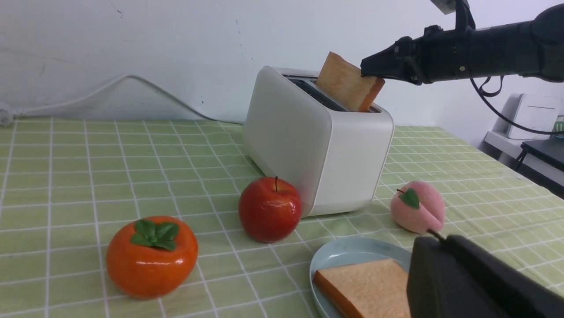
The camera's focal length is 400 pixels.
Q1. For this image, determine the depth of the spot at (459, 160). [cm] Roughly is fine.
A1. 99cm.

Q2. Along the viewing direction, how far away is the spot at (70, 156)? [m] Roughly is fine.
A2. 0.57m.

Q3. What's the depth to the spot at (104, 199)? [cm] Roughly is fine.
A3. 50cm.

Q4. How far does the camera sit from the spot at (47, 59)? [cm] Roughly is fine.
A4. 64cm.

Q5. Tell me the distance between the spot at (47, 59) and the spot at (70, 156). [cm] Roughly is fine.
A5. 18cm.

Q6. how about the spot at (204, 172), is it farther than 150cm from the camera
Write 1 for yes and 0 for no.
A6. 0

